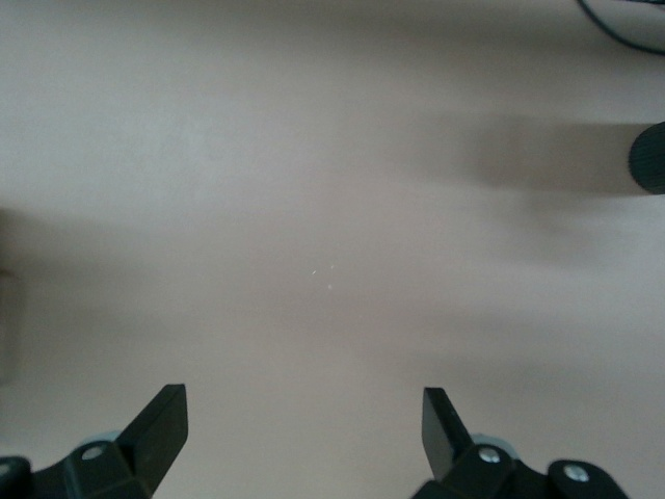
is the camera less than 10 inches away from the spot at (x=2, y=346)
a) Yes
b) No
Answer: b
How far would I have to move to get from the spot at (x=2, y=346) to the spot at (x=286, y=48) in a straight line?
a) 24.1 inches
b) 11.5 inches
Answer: a
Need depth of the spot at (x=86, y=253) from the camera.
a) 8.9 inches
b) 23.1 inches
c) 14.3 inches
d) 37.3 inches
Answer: b
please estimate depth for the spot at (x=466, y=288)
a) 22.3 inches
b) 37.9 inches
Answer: a
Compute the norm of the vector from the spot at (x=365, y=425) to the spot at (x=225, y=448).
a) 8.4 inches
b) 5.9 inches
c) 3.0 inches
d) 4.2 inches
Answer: a
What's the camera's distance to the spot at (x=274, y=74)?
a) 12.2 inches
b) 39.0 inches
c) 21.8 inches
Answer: c
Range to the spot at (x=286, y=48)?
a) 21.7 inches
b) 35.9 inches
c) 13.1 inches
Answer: a
